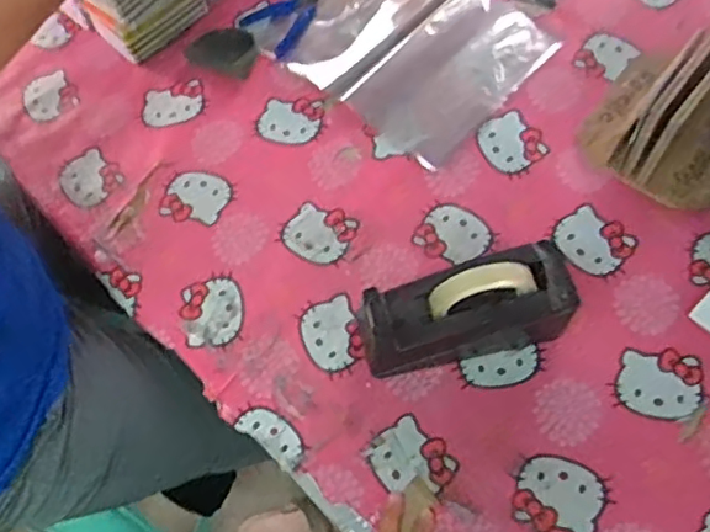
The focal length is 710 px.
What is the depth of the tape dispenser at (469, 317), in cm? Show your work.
Edges: (360, 337), (573, 283)
Physical size ≈ 21.8 cm
Size in pixels = √((573 − 360)² + (337 − 283)²) = 220 px
Distance from the camera = focal length × physical size / size in pixels = 710 × 21.8 / 220 = 70.4 cm
